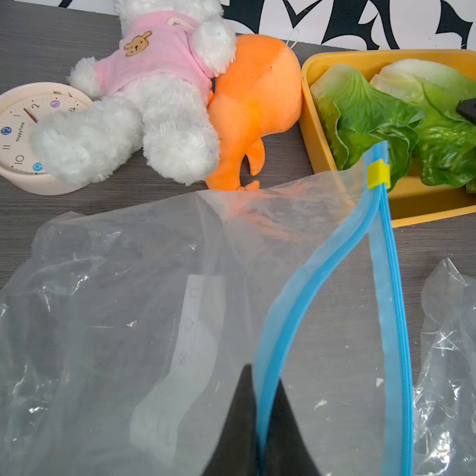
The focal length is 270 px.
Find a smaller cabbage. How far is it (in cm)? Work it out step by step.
Location: (365, 118)
Opposite edges: (312, 98), (410, 158)
Size in the image = sqrt((410 - 312)**2 + (158 - 98)**2) = 115 px
True size ~ 13.2 cm
Depth = focal length * true size / size in the image = 270 * 13.2 / 115 = 31.0 cm
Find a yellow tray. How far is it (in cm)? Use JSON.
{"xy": [420, 204], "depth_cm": 38.5}
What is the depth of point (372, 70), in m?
0.395
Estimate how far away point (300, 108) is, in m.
0.346
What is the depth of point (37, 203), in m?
0.302
